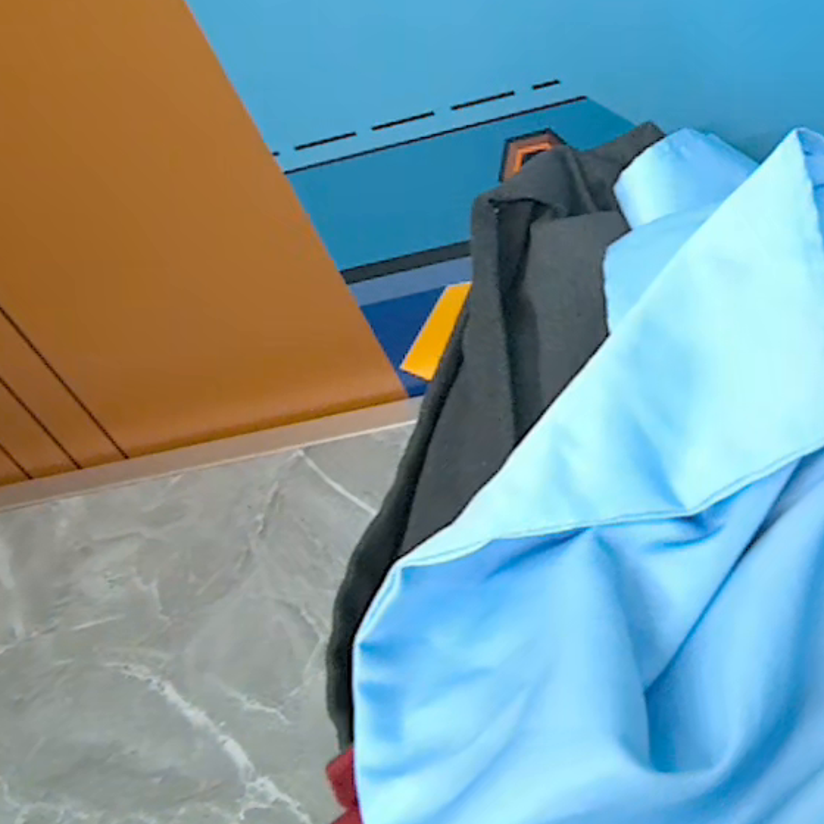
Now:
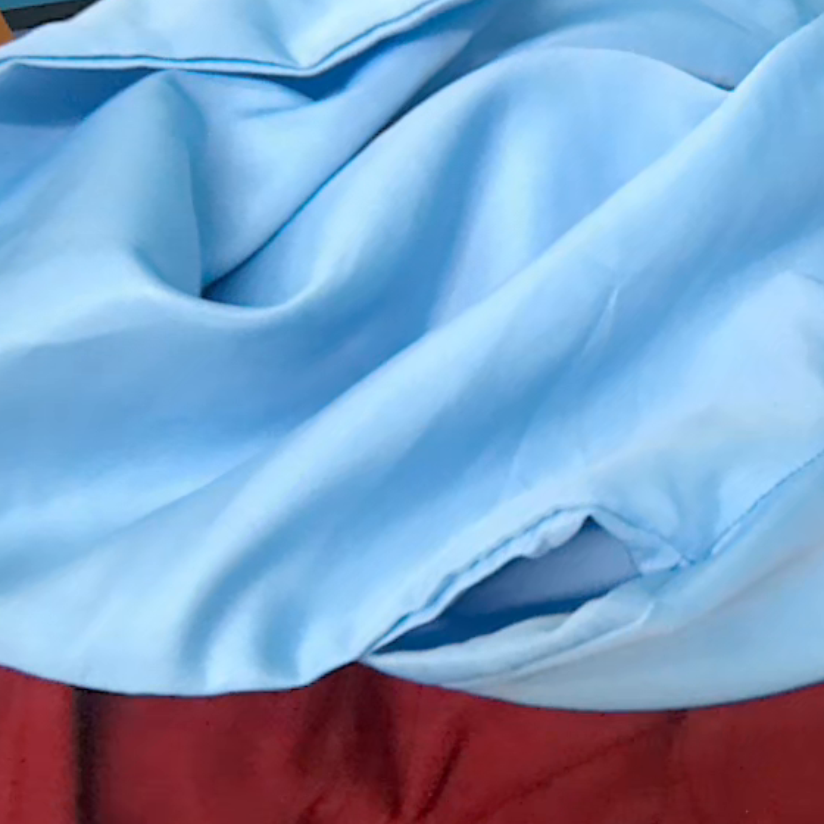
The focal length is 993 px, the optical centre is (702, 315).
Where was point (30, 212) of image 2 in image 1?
[519, 668]
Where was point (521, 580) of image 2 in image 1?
out of view
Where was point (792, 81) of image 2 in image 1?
out of view
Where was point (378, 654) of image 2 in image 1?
out of view
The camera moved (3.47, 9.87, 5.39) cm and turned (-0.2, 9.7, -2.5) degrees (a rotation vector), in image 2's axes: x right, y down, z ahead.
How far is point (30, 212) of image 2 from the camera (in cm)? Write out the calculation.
Same point in image 1: (519, 668)
Lens distortion: small, but non-square pixels can throw off triangulation
Estimated depth: about 18.8 cm
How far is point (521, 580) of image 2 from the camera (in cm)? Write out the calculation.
Same point in image 1: out of view, so can't triangulate
Estimated depth: about 17.1 cm
